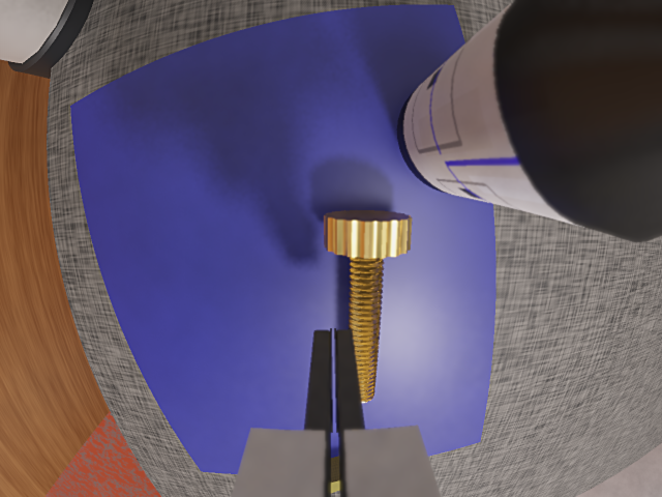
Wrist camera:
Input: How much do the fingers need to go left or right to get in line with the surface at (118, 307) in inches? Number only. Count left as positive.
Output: 5.5
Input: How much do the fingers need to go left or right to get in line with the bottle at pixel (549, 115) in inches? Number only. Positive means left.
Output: -1.3
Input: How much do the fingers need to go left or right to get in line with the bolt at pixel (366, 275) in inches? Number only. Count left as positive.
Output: -0.6
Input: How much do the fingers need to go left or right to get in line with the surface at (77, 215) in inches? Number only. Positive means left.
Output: 6.5
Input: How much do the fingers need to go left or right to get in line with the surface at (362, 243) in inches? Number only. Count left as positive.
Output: -0.4
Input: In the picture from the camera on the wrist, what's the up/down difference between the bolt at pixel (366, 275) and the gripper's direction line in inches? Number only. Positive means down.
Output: -0.9
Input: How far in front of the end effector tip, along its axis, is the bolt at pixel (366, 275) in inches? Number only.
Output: 0.8
